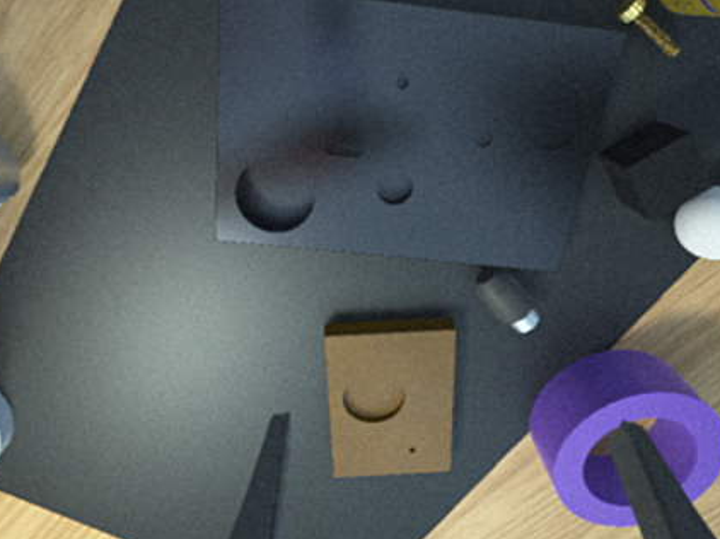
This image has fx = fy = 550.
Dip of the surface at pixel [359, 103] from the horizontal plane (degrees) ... 0
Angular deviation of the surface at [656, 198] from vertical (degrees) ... 90
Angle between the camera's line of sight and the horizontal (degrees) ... 65
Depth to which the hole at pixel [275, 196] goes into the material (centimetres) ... 1.6
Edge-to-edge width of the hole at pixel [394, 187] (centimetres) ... 2.0
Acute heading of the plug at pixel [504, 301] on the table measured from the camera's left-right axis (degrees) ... 49
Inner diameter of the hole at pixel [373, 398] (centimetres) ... 4.2
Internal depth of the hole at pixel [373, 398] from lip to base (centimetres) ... 0.6
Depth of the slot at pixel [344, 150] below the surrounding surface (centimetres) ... 0.3
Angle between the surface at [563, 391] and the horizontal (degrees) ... 90
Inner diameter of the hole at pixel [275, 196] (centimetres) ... 4.5
